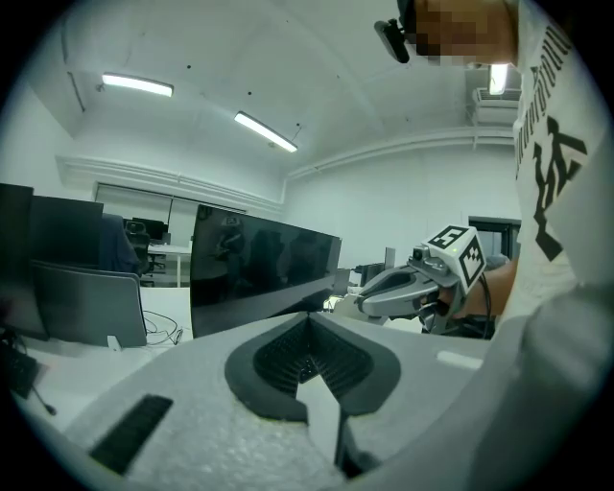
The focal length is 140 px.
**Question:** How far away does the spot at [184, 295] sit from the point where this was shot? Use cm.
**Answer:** 71 centimetres

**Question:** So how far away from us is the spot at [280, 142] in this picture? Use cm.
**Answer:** 222 centimetres

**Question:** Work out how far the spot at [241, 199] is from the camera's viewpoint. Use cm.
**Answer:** 328 centimetres

